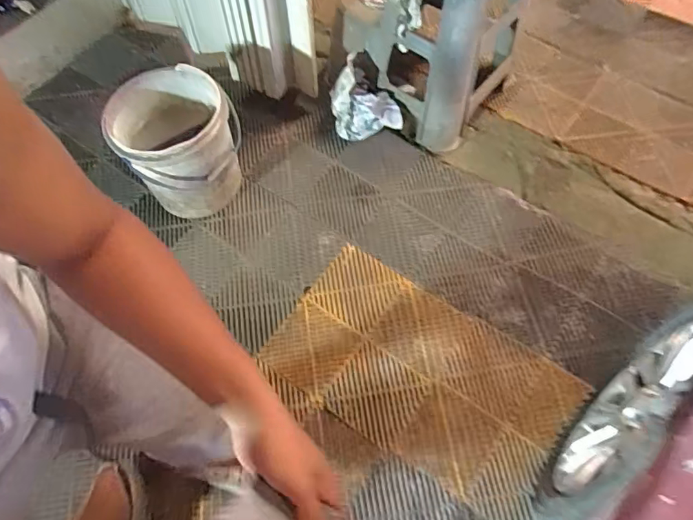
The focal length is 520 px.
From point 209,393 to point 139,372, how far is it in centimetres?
18.3

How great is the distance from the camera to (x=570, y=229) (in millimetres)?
1440

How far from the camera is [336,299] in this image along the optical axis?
4.420ft

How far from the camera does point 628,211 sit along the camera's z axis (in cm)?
147.0

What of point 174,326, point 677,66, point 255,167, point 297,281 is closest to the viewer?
point 174,326

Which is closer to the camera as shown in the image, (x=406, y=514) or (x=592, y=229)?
(x=406, y=514)

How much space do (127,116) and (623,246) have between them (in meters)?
1.373

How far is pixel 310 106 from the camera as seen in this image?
5.320 feet

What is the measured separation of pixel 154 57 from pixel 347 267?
41.24 inches

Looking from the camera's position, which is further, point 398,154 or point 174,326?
point 398,154

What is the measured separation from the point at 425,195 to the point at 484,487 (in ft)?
2.564

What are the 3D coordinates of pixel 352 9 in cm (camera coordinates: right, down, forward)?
(1.8, -72.0, 148.2)

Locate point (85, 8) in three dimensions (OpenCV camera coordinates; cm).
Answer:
(-84.4, -81.1, 167.3)

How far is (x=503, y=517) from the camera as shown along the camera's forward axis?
107.0 cm

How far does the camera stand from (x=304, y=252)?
143.9 centimetres

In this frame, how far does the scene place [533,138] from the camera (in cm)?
161.2

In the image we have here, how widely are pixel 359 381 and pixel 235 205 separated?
600 mm

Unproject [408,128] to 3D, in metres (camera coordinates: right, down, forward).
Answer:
(0.191, -0.405, 1.588)

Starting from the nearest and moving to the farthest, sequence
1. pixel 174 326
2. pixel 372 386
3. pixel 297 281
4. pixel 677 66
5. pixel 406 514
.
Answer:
pixel 174 326, pixel 406 514, pixel 372 386, pixel 297 281, pixel 677 66

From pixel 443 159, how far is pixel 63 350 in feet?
4.009

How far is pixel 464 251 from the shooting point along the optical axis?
1.412 meters

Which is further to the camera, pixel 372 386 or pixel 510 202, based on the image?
pixel 510 202

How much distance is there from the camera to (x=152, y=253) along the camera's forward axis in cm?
44.6
